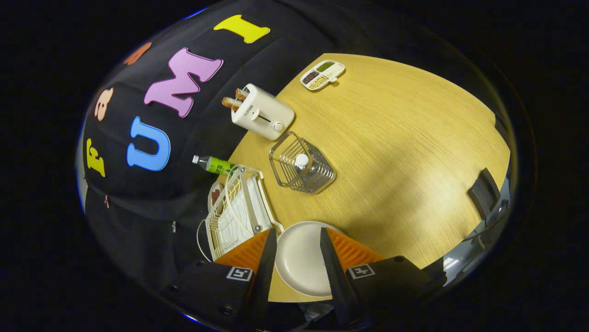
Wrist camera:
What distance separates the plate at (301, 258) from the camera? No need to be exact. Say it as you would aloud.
Ten inches.
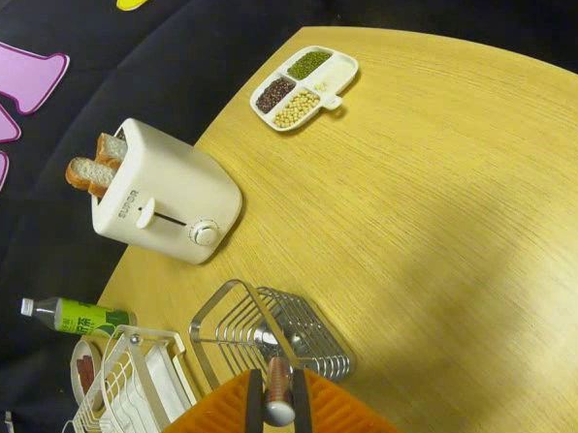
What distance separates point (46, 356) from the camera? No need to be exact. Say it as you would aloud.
Twenty-seven inches.
